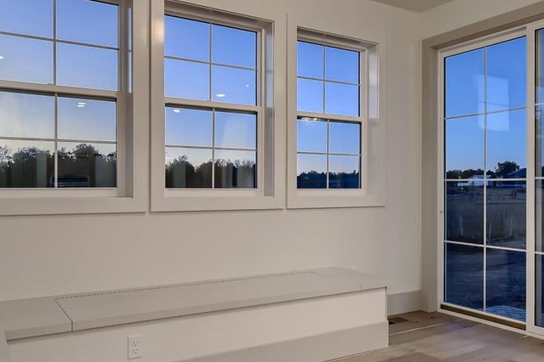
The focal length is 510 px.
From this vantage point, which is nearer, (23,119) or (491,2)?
(23,119)

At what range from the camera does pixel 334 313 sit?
10.6ft

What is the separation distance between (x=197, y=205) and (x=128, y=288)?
67cm

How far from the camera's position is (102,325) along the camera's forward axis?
2402 millimetres

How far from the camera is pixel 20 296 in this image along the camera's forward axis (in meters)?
2.74

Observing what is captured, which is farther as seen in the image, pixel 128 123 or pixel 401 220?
pixel 401 220

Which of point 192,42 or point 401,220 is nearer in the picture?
point 192,42

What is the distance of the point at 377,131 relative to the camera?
13.8 ft

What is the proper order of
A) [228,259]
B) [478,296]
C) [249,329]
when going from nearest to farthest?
[249,329], [228,259], [478,296]

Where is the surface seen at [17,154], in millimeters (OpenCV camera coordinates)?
(-1435, -149, 2844)

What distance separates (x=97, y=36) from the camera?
3.10 m

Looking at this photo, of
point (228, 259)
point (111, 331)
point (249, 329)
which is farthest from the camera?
point (228, 259)

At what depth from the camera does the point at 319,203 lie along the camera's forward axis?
12.5 ft

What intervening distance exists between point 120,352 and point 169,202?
3.28 feet

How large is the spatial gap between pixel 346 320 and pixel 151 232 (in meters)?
1.37

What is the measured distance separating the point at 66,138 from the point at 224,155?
3.43ft

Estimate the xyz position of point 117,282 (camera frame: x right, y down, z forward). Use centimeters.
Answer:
(-92, 61, 301)

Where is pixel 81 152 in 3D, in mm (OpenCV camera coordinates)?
(-1143, -169, 3025)

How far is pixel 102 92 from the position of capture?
10.1 feet

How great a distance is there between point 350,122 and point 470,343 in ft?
6.20

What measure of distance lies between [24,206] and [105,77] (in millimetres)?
925

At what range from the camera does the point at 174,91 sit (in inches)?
131

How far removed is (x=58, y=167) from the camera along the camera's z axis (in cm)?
295
